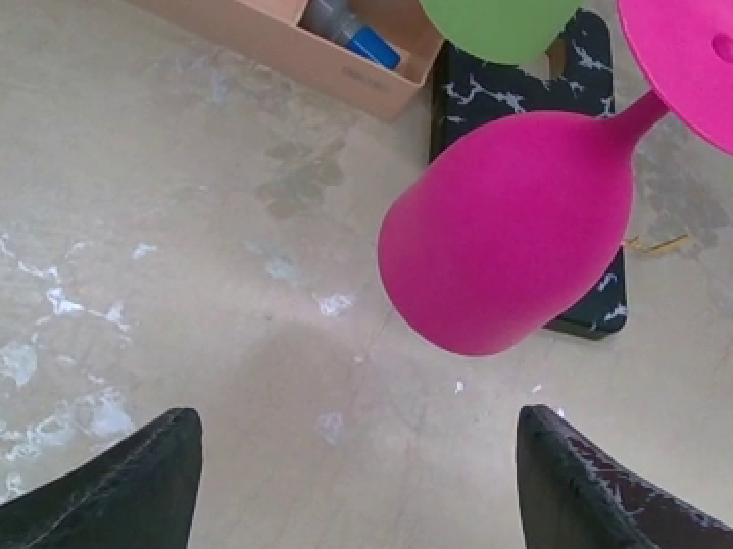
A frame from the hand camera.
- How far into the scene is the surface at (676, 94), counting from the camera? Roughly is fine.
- About 0.19 m
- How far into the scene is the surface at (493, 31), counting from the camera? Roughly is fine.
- About 0.38 m
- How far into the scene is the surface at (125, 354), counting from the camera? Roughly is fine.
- About 0.40 m
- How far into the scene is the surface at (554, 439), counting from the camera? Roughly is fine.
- About 0.12 m
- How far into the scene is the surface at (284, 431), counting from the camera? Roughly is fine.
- About 0.41 m
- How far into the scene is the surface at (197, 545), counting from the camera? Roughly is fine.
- About 0.38 m
